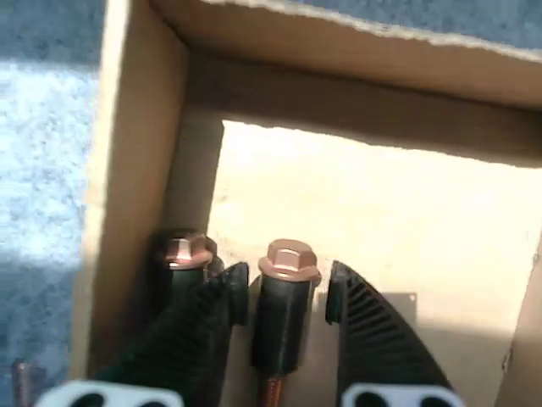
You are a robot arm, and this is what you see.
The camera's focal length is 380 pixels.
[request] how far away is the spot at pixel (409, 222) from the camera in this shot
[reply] Approx. 14.3 centimetres.
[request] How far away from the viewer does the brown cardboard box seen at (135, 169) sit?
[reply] Approx. 10.3 centimetres.
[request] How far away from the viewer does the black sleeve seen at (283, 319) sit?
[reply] Approx. 11.7 centimetres.
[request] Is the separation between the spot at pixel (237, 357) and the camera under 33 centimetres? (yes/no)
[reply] Yes.
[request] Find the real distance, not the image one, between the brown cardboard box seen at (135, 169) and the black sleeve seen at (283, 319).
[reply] Approx. 6.1 centimetres.
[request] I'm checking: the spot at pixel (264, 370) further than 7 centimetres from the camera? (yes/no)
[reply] Yes.
